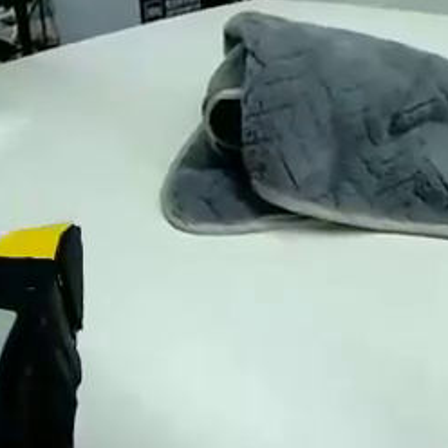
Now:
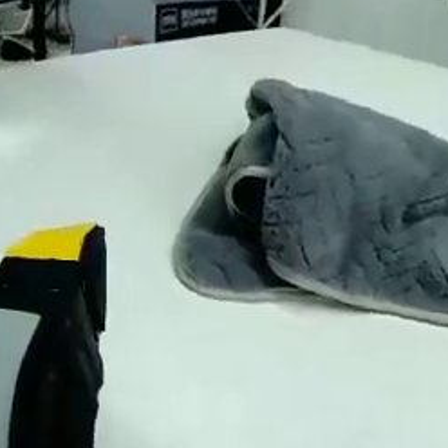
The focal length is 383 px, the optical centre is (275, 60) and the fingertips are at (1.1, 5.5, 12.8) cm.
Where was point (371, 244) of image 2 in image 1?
[359, 158]
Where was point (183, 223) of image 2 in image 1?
[169, 169]
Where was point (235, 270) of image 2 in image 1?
[223, 202]
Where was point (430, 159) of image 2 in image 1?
[411, 70]
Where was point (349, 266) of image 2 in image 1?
[339, 183]
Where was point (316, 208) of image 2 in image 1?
[294, 122]
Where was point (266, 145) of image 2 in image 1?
[238, 68]
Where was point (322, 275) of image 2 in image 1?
[311, 195]
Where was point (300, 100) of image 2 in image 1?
[270, 23]
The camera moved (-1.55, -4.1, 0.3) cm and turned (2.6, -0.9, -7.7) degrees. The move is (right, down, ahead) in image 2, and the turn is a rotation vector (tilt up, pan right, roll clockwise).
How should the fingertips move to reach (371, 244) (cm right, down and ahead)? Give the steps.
Match in image 1: (359, 158)
Lens distortion: too large to triangulate
Depth by eye ≈ 22.3 cm
Right of the camera ≈ 6.2 cm
Down from the camera ≈ 12.0 cm
Offset = (right, down, depth) - fingertips = (6.2, 12.0, 22.3) - (1.1, 5.5, 12.8) = (5.1, 6.5, 9.5) cm
Would the fingertips close on that exact spot? no
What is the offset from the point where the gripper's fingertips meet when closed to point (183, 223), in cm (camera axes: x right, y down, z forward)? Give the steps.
Match in image 1: (169, 169)
Lens distortion: too large to triangulate
Depth by eye ≈ 26.8 cm
Right of the camera ≈ -7.0 cm
Down from the camera ≈ 12.4 cm
Offset = (right, down, depth) - fingertips = (-7.0, 12.4, 26.8) - (1.1, 5.5, 12.8) = (-8.1, 6.9, 14.0) cm
Would the fingertips close on that exact spot? no
